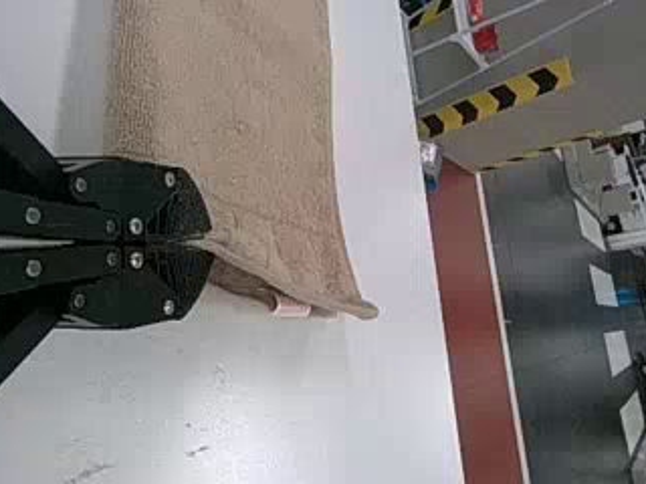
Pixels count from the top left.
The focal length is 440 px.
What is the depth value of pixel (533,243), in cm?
375.7 cm from the camera.

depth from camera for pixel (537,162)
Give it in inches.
That's 179.7 in.

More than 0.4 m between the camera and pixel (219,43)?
No.

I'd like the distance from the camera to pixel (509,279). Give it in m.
3.107 m.

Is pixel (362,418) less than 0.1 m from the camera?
No.

